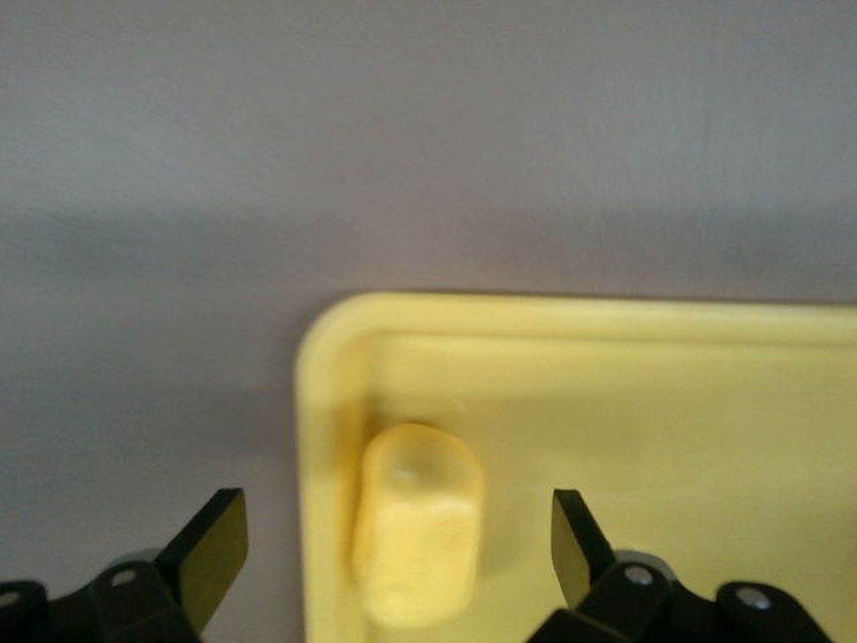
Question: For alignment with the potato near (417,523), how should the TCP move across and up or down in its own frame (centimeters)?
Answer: 0.4 centimeters right, then 2.6 centimeters down

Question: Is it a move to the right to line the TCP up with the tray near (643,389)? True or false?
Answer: true

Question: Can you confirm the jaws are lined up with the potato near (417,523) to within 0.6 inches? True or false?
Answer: false

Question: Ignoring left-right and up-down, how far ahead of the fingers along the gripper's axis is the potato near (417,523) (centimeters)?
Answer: 5.5 centimeters

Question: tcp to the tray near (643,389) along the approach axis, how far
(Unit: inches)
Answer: 3.2 inches

